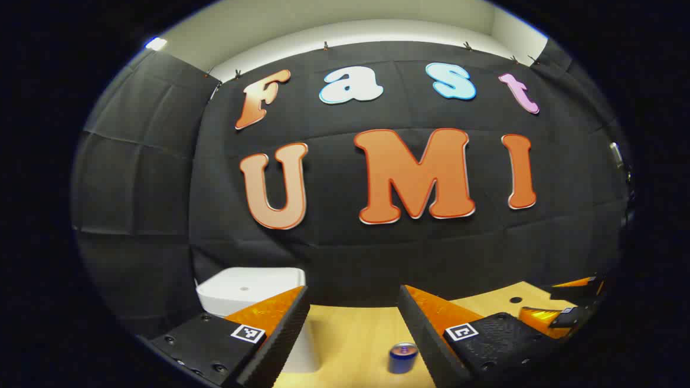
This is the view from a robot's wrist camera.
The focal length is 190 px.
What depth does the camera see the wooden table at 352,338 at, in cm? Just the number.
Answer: 40.3
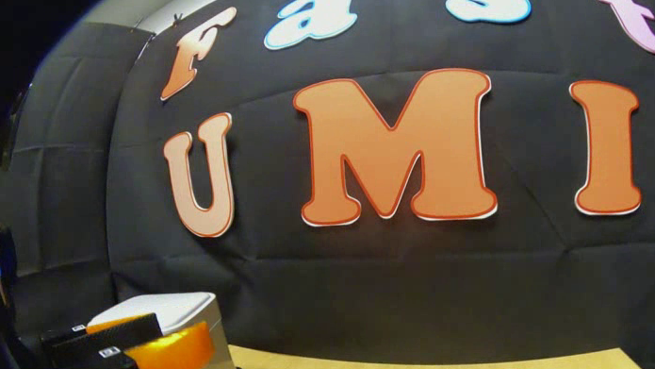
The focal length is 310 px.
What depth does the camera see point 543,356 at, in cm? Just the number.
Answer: 35.3
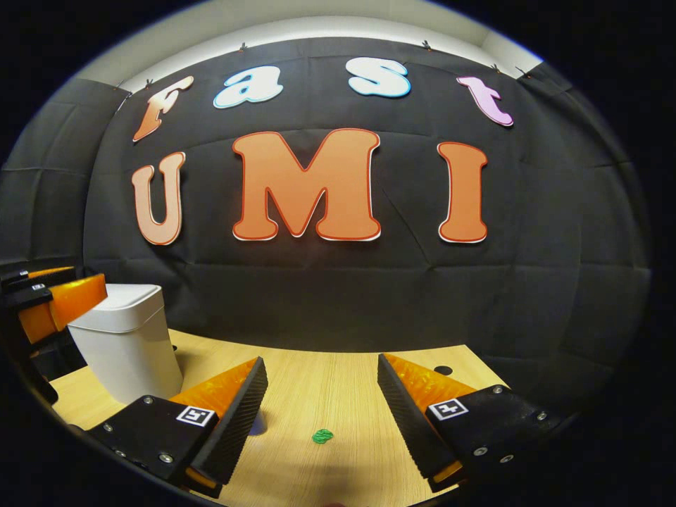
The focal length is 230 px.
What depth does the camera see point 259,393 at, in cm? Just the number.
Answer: 10.8
